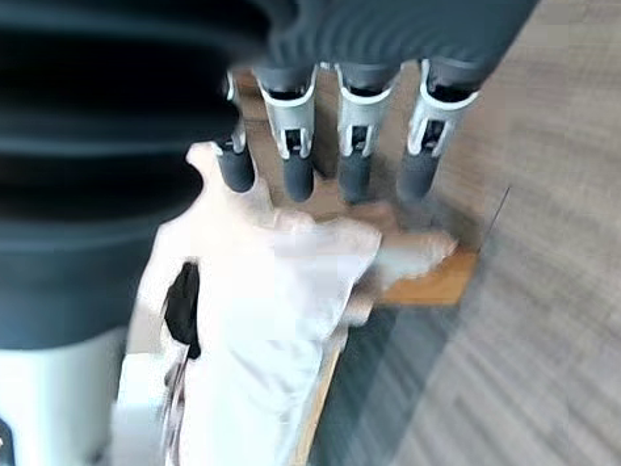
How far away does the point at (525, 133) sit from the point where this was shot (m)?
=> 0.826 meters.
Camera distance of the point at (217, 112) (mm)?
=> 76 millimeters.
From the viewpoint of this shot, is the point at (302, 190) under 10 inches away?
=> Yes.
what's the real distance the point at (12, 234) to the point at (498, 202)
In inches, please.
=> 36.0 inches.
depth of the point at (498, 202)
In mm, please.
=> 869 millimeters.
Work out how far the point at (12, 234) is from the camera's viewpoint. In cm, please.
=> 6.4 centimeters.
